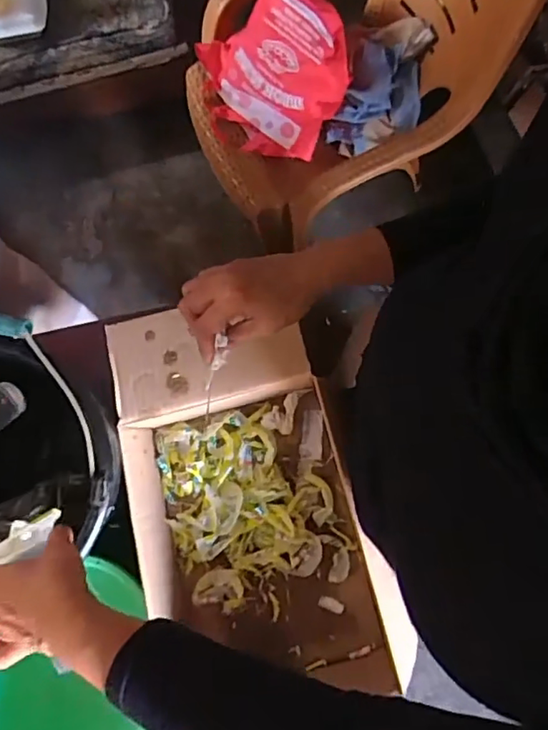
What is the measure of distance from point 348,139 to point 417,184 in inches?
12.83

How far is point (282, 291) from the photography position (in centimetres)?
46.3

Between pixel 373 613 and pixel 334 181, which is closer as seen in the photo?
pixel 373 613

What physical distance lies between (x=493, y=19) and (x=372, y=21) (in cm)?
28.8

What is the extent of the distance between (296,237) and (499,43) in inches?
23.65

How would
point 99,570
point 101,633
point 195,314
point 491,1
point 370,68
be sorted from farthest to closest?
point 370,68 > point 491,1 > point 99,570 > point 195,314 > point 101,633

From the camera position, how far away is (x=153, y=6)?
122.2 cm

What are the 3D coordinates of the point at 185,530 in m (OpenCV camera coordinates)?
(-0.113, 0.210, 0.741)

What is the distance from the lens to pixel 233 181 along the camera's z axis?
120.2cm

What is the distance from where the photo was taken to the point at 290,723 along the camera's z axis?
373mm

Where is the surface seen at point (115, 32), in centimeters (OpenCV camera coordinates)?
(-37.5, -78.9, 120.8)

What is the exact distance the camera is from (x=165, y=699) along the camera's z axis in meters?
0.380

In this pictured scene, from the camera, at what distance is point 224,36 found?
1186 mm

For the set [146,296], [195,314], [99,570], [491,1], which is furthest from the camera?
[146,296]

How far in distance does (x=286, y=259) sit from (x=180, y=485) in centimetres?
38.5

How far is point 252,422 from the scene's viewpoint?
749 millimetres

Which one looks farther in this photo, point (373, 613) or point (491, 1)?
point (491, 1)

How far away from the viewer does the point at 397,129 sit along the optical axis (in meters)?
1.196

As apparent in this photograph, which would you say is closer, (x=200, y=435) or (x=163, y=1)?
(x=200, y=435)

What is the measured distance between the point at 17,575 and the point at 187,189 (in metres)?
1.264

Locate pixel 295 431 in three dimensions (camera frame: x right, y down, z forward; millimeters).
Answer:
(32, 87, 749)

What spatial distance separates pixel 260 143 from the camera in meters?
1.193

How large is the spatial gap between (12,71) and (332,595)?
1302 millimetres
